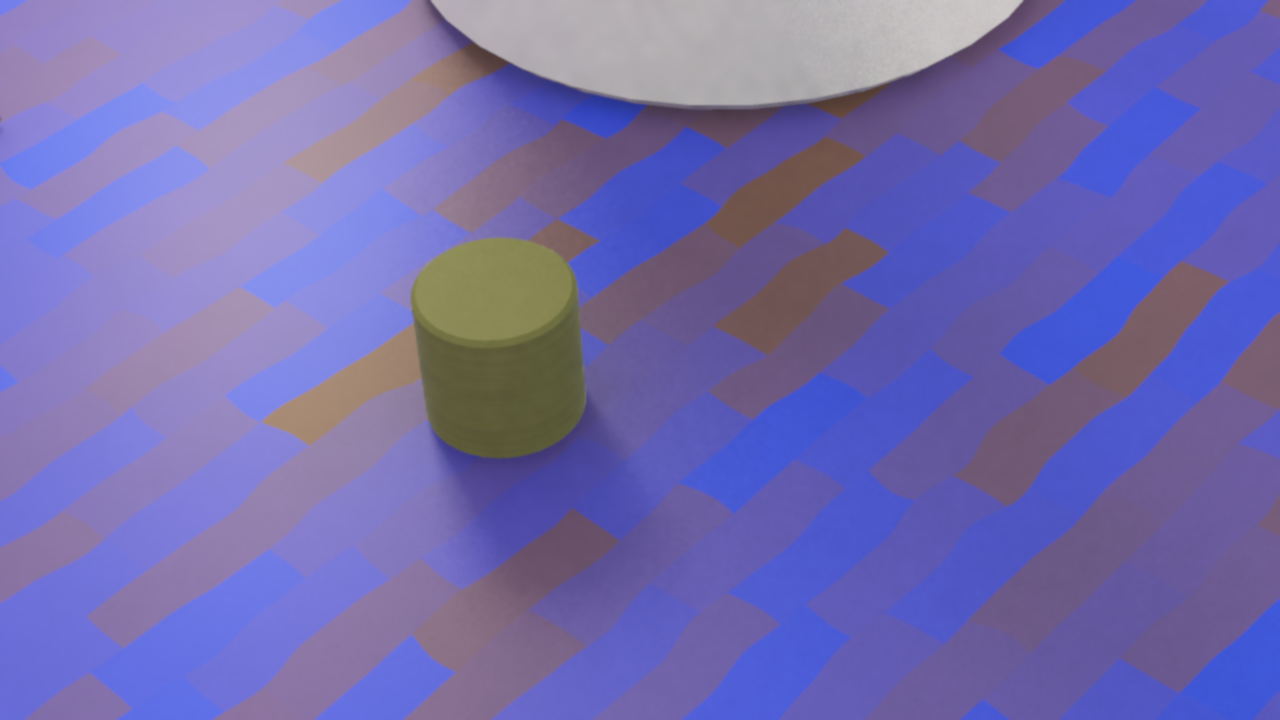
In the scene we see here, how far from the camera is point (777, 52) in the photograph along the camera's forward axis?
1.463ft

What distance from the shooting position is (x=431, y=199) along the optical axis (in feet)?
1.450

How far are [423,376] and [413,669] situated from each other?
5.5cm

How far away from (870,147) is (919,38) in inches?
1.00

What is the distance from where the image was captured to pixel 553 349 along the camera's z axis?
1.235 ft

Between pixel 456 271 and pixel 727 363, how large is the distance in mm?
53

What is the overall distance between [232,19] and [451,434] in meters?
0.145

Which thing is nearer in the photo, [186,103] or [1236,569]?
[1236,569]

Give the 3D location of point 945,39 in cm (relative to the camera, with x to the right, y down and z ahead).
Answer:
(6.2, -6.5, 46.0)

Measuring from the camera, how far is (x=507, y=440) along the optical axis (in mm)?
385

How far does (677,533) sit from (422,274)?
6.1 cm

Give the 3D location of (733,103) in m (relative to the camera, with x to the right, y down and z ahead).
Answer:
(0.019, -0.051, 0.454)

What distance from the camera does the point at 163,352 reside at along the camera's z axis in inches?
16.24

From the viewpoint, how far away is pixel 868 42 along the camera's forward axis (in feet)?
1.475

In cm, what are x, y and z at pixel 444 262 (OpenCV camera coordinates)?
(-3.3, -1.6, 38.6)

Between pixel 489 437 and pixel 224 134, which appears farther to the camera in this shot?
pixel 224 134

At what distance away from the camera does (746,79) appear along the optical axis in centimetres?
45.0

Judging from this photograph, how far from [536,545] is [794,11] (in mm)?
127

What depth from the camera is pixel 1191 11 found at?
18.84 inches

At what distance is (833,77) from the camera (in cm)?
45.3
